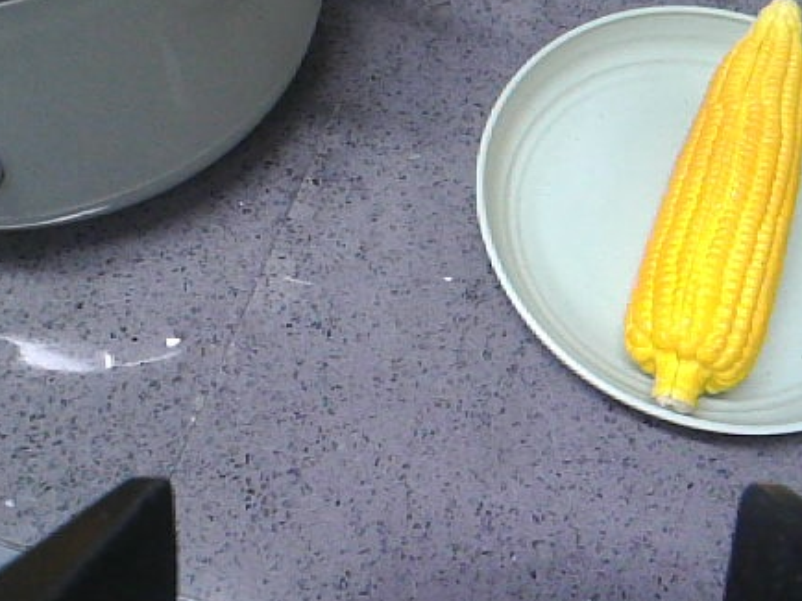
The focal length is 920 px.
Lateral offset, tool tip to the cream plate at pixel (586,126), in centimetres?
Right 5.8 centimetres.
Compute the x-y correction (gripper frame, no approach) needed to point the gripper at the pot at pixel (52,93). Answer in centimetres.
Left 12.1 centimetres and up 3.5 centimetres.
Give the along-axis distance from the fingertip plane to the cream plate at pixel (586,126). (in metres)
0.302 metres.
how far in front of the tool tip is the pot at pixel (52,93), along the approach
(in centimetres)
18.5 centimetres.
